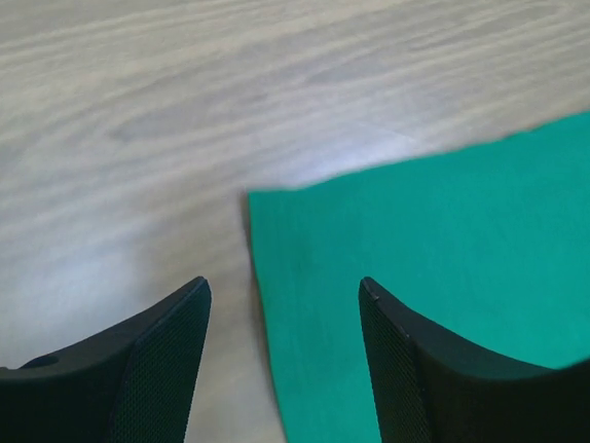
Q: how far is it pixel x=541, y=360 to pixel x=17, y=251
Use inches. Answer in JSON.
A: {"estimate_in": 13.1}
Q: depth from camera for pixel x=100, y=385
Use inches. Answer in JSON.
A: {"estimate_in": 2.6}
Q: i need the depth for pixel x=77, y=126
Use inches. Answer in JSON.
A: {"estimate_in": 8.1}
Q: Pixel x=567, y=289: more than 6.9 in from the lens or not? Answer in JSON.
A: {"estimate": true}
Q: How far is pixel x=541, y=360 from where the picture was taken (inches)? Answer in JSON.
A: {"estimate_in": 10.9}
